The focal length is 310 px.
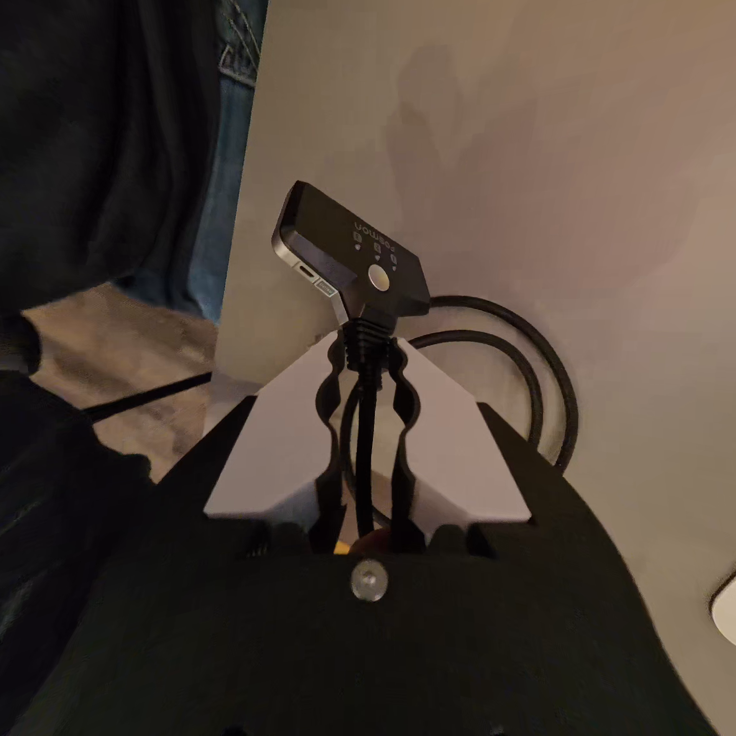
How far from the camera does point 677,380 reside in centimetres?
18.1

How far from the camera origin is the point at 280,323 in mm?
260

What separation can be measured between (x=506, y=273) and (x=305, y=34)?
0.204 meters

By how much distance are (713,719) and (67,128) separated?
595mm

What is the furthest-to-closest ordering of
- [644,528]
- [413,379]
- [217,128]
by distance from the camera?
[217,128] > [644,528] > [413,379]

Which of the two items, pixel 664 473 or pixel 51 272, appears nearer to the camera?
pixel 664 473

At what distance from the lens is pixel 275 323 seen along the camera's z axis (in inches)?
10.31

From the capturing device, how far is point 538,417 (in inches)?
8.16

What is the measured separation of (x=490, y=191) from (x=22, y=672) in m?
0.308

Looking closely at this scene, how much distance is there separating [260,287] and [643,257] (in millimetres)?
259

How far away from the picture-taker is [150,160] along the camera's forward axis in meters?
0.232

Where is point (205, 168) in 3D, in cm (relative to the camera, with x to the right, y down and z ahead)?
(-13.9, -17.1, 26.4)

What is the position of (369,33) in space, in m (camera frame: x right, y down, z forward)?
(0.001, -0.206, 0.190)

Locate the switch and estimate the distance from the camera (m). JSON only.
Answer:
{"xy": [350, 255], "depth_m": 0.141}

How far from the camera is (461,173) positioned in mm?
192

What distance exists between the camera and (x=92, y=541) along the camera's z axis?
0.484 feet

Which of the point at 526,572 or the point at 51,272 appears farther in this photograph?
the point at 51,272

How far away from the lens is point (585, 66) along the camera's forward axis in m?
0.163
